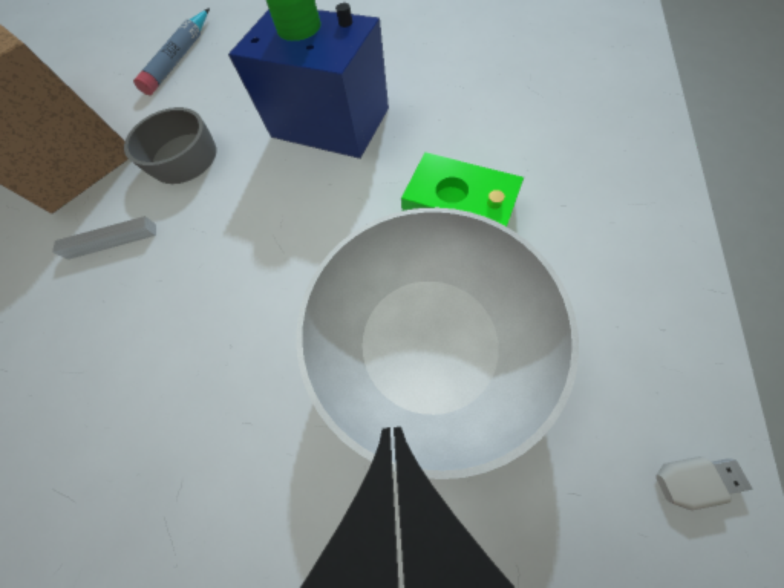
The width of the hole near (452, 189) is 2 cm.
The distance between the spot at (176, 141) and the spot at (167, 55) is 11 cm.
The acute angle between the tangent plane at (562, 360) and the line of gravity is 7 degrees.
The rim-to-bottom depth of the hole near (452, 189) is 1 cm.
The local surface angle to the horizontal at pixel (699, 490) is 0 degrees.
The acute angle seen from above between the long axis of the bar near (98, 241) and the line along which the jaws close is 12 degrees.
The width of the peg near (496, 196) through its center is 1 cm.
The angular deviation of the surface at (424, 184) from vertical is 90 degrees.
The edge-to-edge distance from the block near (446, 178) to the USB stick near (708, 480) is 14 cm.
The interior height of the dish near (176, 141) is 2 cm.
